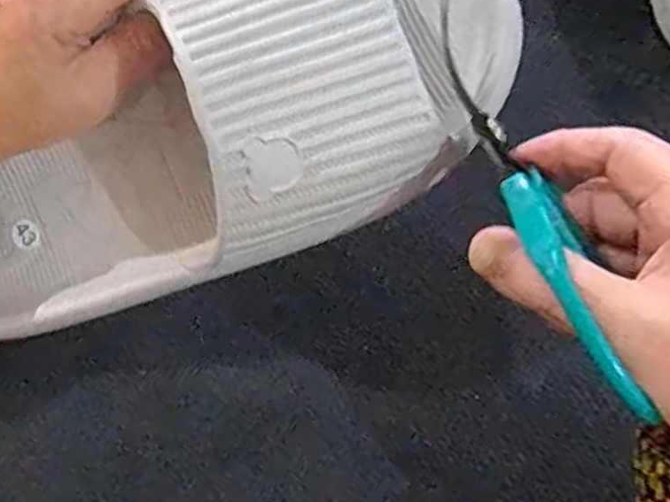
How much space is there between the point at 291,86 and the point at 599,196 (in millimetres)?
120

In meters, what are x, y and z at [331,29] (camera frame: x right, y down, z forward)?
(-0.002, -0.078, 0.241)

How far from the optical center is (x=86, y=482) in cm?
45.0

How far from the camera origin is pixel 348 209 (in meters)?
0.265

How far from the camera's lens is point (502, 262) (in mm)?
237

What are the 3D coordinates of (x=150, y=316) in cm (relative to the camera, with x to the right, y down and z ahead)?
(-13.4, 4.7, 48.0)

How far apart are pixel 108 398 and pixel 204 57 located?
0.319 meters

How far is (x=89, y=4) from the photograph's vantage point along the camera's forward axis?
22.0cm

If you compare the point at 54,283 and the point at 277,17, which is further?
the point at 54,283

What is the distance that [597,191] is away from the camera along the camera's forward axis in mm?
270

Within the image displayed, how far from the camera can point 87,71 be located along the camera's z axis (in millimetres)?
231

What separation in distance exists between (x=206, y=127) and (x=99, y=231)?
8.4 cm

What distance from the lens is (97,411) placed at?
1.515 feet

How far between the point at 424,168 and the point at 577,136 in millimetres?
53

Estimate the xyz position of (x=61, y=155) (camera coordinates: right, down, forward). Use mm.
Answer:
(-117, -41, 276)

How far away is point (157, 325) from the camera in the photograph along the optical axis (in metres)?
0.486

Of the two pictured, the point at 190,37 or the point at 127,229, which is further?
the point at 127,229

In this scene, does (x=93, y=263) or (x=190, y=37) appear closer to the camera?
(x=190, y=37)

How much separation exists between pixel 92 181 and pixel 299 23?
4.31 inches

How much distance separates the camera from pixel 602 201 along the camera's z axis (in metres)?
0.269
